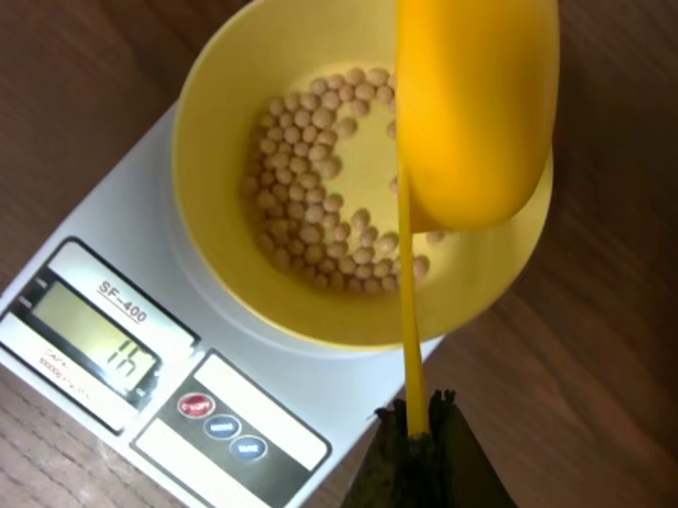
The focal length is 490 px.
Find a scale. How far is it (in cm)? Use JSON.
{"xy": [234, 407], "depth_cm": 20.7}
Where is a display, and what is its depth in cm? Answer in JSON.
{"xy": [62, 310], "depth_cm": 20.0}
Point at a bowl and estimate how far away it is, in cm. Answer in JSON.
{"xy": [291, 40], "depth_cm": 16.5}
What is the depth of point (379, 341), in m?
0.155
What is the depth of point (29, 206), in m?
0.216
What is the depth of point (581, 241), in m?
0.252
